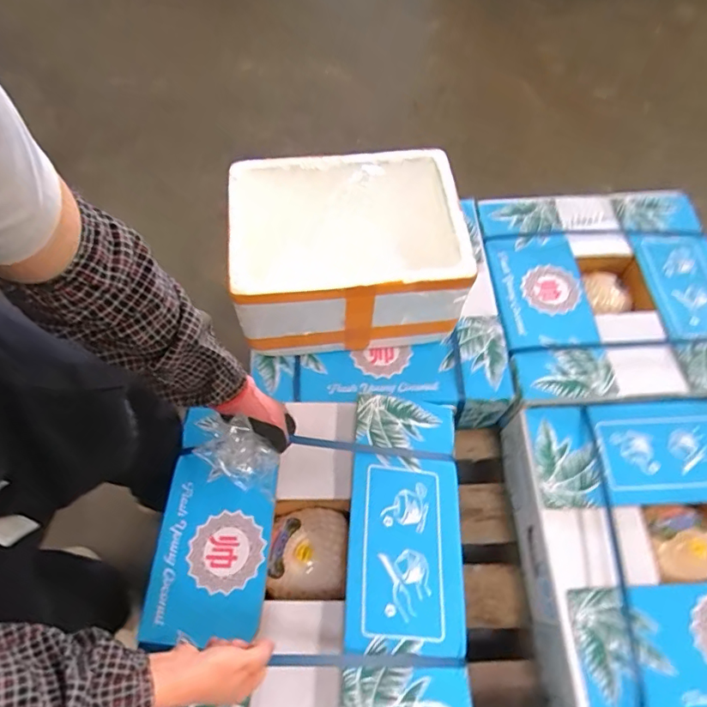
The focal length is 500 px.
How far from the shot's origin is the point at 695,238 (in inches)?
38.56

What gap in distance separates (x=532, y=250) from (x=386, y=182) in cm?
35.8

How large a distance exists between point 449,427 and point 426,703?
35.8 centimetres

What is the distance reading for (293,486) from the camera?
0.716 metres

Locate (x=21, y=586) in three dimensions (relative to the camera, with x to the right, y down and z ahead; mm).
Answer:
(-351, 246, 525)

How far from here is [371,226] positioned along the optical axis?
74.1 centimetres

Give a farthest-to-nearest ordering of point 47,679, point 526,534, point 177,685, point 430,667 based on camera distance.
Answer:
point 526,534 > point 430,667 > point 177,685 > point 47,679

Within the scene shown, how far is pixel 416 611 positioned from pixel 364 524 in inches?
4.89

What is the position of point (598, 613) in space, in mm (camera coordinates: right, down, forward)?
(341, 363, 693)

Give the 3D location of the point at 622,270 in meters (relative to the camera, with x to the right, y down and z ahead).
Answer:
(0.514, -0.158, 0.951)

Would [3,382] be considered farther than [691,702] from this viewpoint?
No

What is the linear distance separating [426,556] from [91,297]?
52.5 centimetres

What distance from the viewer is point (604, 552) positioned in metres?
0.727

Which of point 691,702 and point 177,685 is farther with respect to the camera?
point 691,702

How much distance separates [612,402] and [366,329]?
423mm

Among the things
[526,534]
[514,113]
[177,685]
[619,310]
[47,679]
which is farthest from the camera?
[514,113]

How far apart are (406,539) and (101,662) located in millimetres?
384

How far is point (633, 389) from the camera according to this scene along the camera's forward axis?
0.825 m

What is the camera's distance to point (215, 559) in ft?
2.202

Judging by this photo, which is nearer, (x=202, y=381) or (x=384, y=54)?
(x=202, y=381)

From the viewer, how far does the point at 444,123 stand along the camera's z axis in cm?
145.9

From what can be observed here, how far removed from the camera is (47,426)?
0.522 metres

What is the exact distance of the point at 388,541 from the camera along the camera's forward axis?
67.1 cm
